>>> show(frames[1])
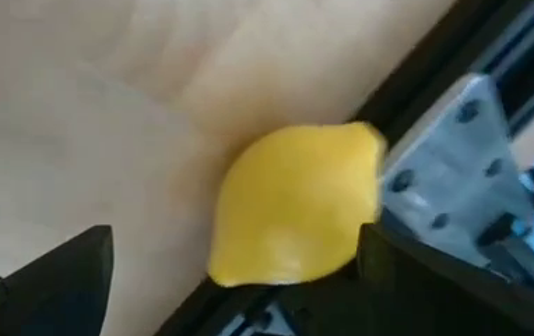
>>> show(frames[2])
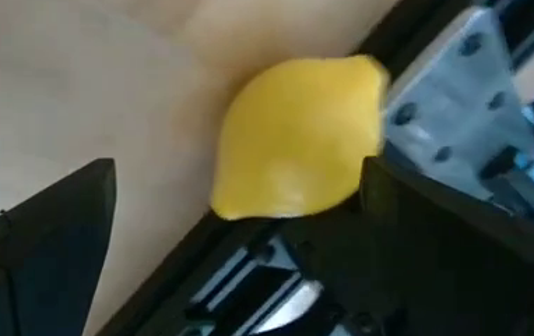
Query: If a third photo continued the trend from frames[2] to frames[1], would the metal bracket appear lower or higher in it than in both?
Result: lower
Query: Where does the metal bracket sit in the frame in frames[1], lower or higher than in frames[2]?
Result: lower
